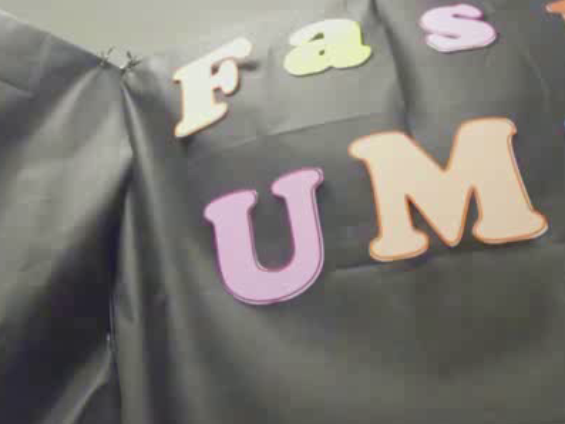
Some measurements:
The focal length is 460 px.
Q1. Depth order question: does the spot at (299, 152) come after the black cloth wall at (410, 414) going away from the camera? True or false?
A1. true

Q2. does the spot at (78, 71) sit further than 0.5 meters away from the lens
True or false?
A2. true

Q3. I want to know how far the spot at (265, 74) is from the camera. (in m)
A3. Around 1.218 meters.

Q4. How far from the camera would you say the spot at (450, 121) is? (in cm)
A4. About 91.6 centimeters.

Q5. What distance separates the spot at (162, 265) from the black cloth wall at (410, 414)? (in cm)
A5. The distance is about 68.1 centimeters.

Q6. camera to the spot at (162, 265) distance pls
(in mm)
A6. Around 1068 millimeters.

